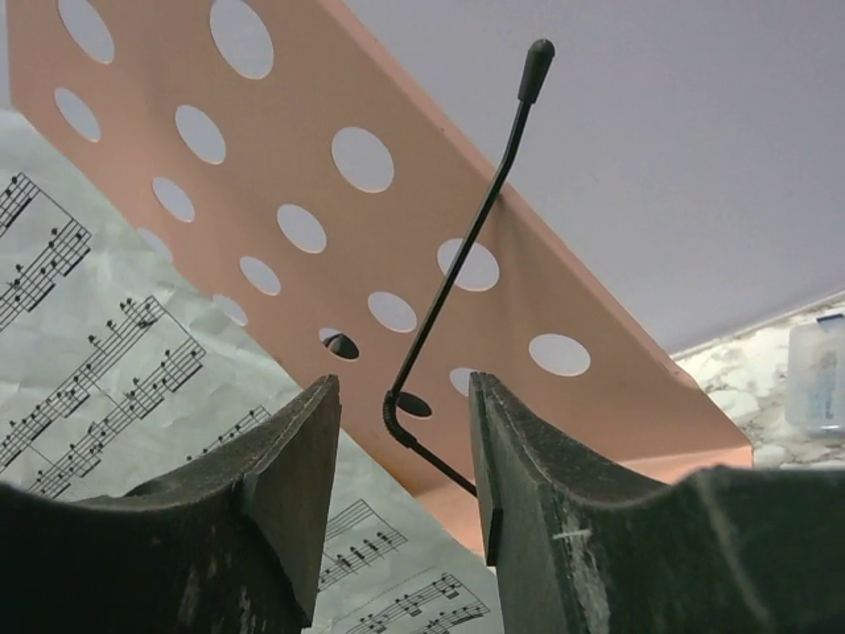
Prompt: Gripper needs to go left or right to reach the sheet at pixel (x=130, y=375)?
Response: Left, as far as I can tell.

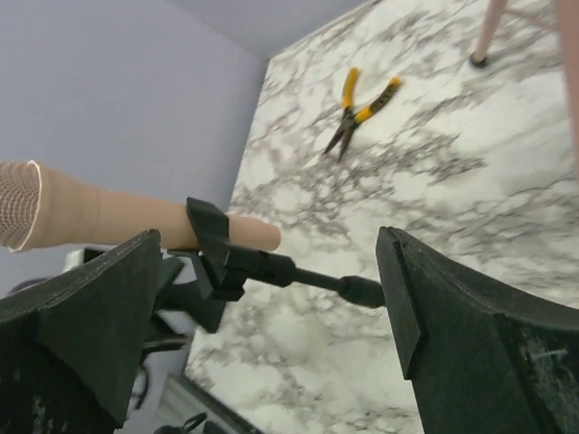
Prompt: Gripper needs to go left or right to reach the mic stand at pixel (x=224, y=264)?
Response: Left, as far as I can tell.

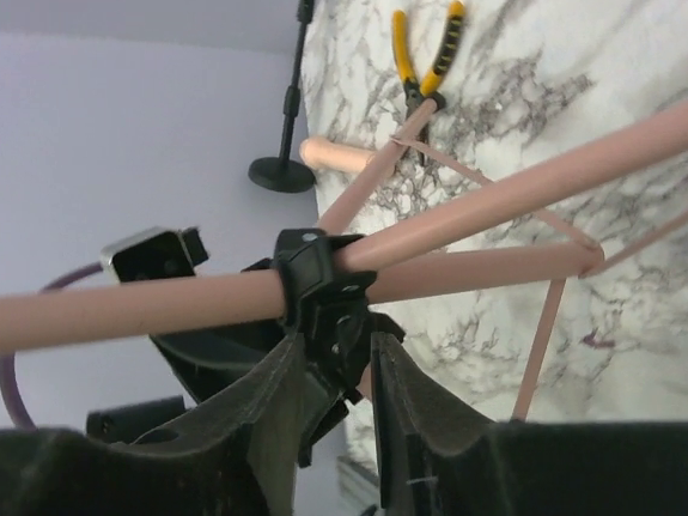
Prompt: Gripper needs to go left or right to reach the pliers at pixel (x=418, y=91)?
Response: Right, as far as I can tell.

